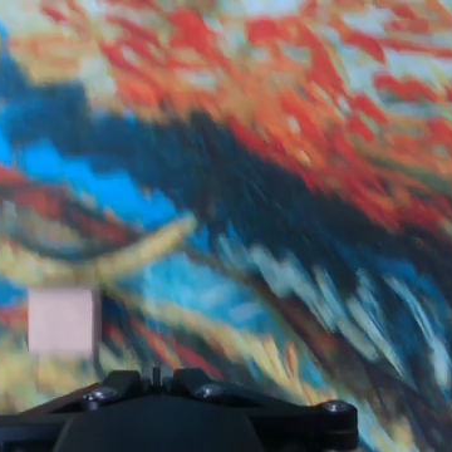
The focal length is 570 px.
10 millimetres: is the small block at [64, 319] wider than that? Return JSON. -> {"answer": true}
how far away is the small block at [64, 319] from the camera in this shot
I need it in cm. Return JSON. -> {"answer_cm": 25.9}
